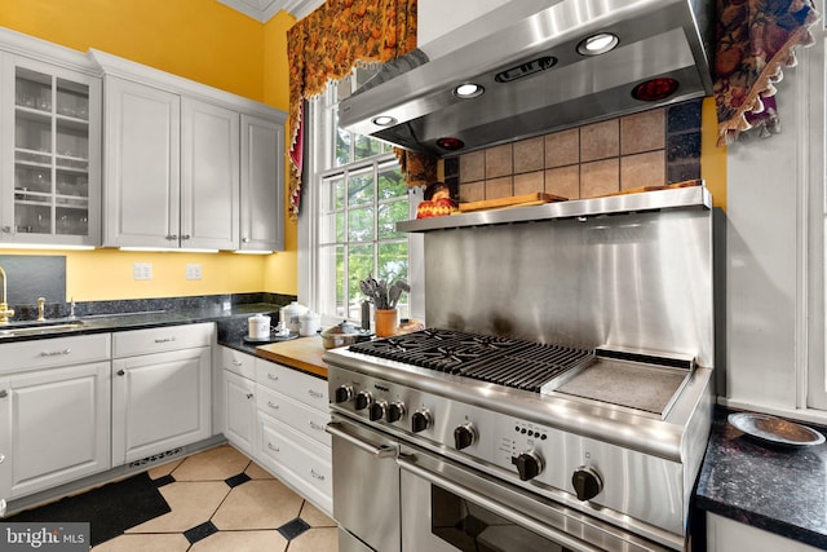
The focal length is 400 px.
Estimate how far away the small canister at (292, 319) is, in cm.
266.8
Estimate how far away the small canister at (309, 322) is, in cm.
256.6
